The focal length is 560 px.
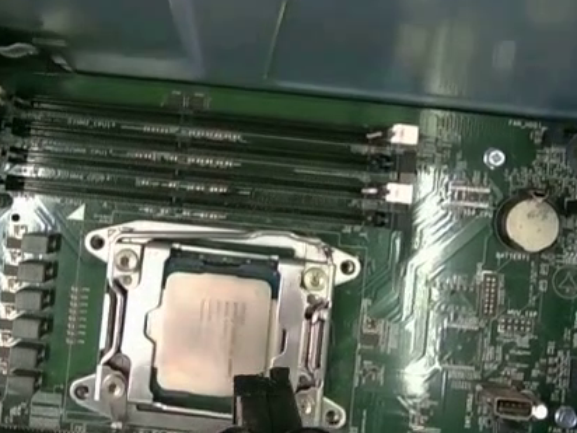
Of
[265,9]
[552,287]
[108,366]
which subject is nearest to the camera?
[265,9]

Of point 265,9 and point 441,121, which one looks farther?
point 441,121

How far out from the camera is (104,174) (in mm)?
201

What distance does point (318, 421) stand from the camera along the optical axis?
8.28 inches

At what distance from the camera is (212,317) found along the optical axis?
0.20 m

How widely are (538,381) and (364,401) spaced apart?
0.218ft

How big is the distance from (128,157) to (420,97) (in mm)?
110

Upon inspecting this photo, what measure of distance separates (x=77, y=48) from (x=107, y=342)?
0.10 metres

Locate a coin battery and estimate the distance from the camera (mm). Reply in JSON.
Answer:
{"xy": [528, 222], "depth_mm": 215}

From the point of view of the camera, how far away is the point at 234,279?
201mm

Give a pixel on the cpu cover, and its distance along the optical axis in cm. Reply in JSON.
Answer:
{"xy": [325, 261], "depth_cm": 20.9}

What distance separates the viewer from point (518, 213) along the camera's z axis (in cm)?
21.5

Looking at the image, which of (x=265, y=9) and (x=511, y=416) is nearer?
(x=265, y=9)

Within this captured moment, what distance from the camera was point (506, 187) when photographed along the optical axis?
0.22 meters

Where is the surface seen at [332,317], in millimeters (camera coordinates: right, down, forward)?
(16, 37, 213)

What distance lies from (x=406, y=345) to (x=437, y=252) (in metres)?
0.04

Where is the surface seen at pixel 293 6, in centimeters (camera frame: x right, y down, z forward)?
(0.1, -4.7, 12.3)

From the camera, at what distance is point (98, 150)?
7.90 inches

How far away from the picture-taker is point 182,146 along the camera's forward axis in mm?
204
